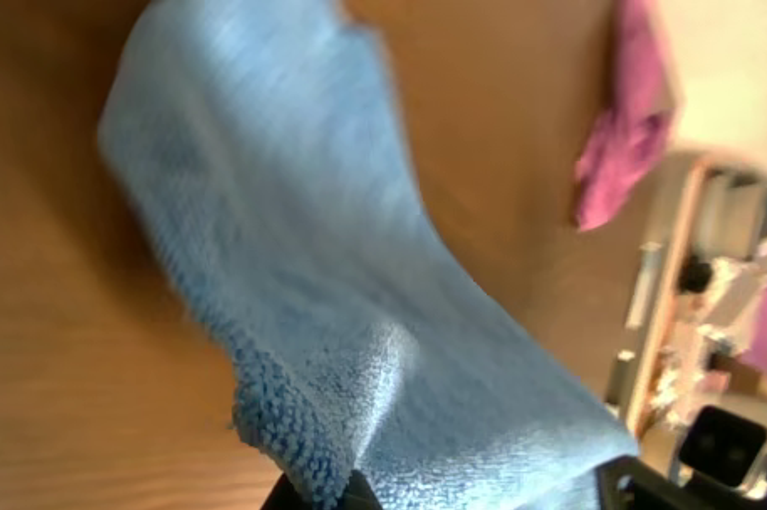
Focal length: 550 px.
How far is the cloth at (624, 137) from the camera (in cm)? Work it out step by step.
Actual span ≈ 19.4 cm
Edges: (603, 223), (652, 32)
Span in the image = √((652 - 603)² + (223 - 32)²) = 197 px
Distance from the camera = focal length × actual span / span in the image = 550 × 19.4 / 197 = 54.2 cm
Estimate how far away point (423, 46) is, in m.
0.317
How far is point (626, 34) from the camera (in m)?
0.544
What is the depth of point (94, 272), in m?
0.197
